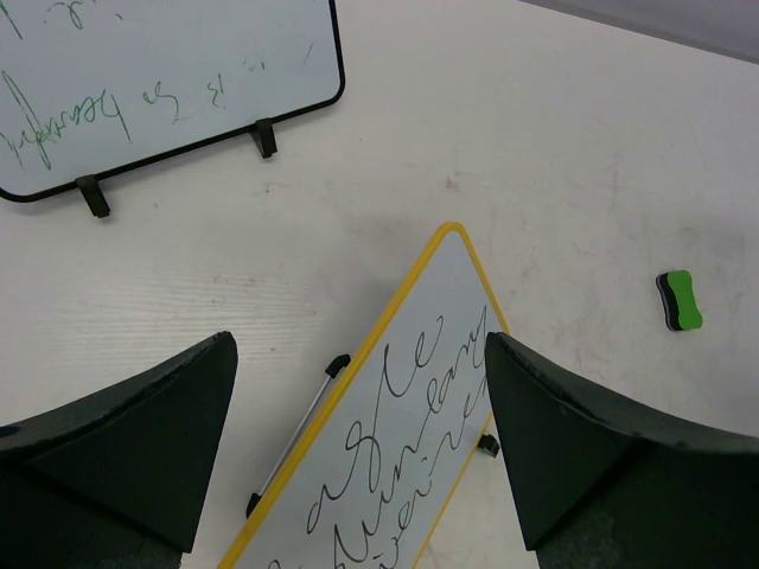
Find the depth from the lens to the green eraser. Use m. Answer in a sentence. From the viewpoint of this photo, the green eraser is 0.552m away.
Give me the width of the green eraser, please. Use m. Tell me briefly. The real width of the green eraser is roughly 0.035m.
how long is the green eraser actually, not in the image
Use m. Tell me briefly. The longest side of the green eraser is approximately 0.070m.
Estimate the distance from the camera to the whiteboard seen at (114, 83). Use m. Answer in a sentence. Seen from the camera, the whiteboard seen at (114, 83) lies at a depth of 0.338m.
